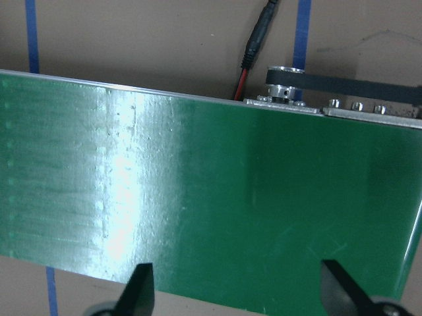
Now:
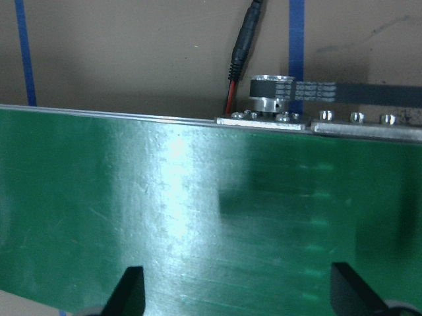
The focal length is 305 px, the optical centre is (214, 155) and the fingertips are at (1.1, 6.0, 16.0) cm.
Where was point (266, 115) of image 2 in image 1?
[278, 100]
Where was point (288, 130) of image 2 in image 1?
[307, 113]
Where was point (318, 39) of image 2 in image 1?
[319, 41]
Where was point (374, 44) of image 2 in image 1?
[362, 50]
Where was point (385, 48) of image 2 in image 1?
[370, 54]
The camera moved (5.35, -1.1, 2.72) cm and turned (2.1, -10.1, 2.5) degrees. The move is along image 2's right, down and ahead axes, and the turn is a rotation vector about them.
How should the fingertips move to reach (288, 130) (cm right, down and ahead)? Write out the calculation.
Match in image 1: (307, 113)
Lens distortion: small
Without the rotation = (307, 113) rotated by (-2.1, 10.1, -2.5) degrees = (367, 116)
Parallax in x = 367 − 288 = 79 px
Pixels from centre = 367 − 214 = 153 px
Depth = (focal length × move right − pixels from centre × move ahead) / parallax = (305 × 5.35 − 153 × 2.72) / 79 = (1631.75 − 416.16) / 79 = 1215.59 / 79 = 15.4 cm
Right of the camera = (x − centre x) × depth / focal length = (288 − 214) × 15.4 / 305 = 3.7 cm
Down from the camera = (y − centre y) × depth / focal length = (130 − 155) × 15.4 / 305 = -1.3 cm
Offset = (right, down, depth) − fingertips = (3.7, -1.3, 15.4) − (1.1, 6.0, 16.0) = (2.6, -7.3, -0.6) cm
Between the fingers? no
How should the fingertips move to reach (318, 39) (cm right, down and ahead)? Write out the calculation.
Match in image 1: (319, 41)
Lens distortion: small
Without the rotation = (319, 41) rotated by (-2.1, 10.1, -2.5) degrees = (376, 39)
Parallax in x = 376 − 318 = 58 px
Pixels from centre = 376 − 214 = 162 px
Depth = (focal length × move right − pixels from centre × move ahead) / parallax = (305 × 5.35 − 162 × 2.72) / 58 = (1631.75 − 440.64) / 58 = 1191.11 / 58 = 20.5 cm
Right of the camera = (x − centre x) × depth / focal length = (318 − 214) × 20.5 / 305 = 7.0 cm
Down from the camera = (y − centre y) × depth / focal length = (39 − 155) × 20.5 / 305 = -7.8 cm
Offset = (right, down, depth) − fingertips = (7.0, -7.8, 20.5) − (1.1, 6.0, 16.0) = (5.9, -13.8, 4.5) cm
Between the fingers? no
